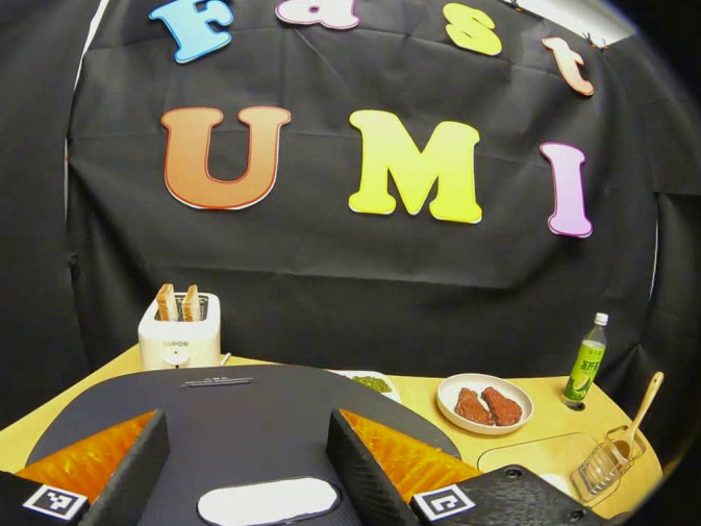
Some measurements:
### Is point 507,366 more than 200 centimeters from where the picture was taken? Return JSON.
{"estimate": false}

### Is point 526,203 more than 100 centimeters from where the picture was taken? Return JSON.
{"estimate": false}

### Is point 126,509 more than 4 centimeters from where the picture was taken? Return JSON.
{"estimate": true}

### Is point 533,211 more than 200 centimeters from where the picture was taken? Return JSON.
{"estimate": false}

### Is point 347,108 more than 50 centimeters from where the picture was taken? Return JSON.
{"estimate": true}

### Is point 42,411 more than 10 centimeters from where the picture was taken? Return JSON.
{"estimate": true}

